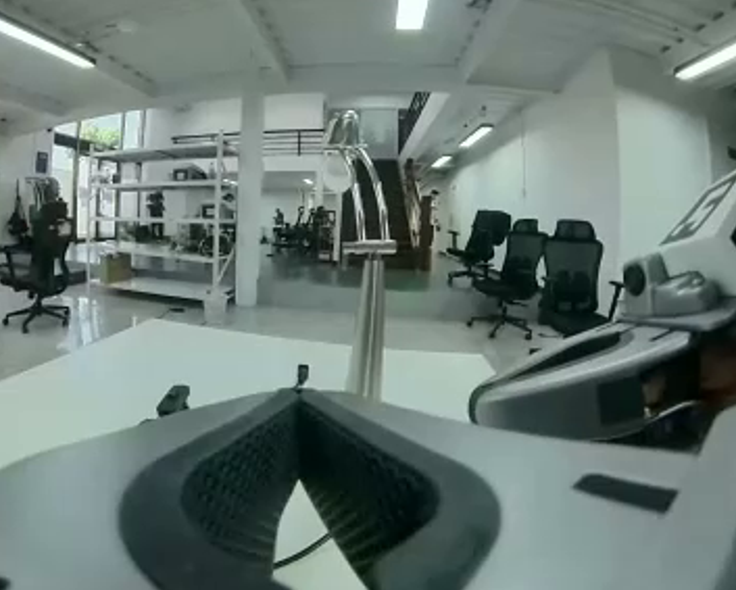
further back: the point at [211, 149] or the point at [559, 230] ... The point at [211, 149].
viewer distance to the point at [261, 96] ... 2.96 m.
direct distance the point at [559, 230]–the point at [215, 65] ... 3.77 m.
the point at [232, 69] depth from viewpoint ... 2.77 m.
